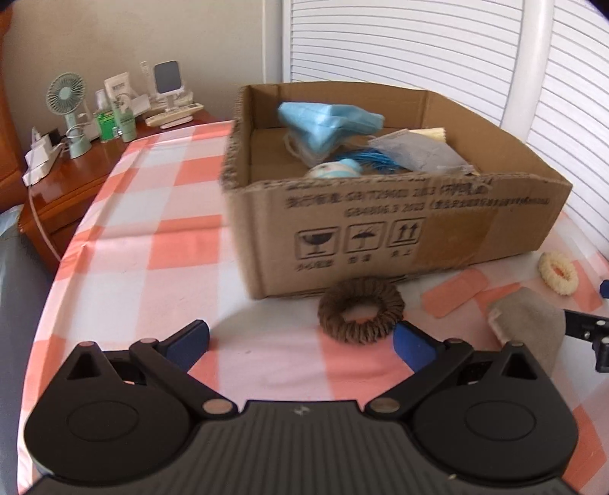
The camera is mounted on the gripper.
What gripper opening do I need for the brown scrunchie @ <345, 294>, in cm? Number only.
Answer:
4.7
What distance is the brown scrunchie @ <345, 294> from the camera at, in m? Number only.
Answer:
0.156
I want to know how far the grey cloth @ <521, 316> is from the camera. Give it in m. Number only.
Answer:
0.124
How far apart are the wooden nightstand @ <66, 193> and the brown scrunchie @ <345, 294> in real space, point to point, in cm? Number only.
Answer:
50.5
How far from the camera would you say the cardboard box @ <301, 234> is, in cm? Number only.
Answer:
12.8
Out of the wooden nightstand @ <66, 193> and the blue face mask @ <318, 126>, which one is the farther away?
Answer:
wooden nightstand
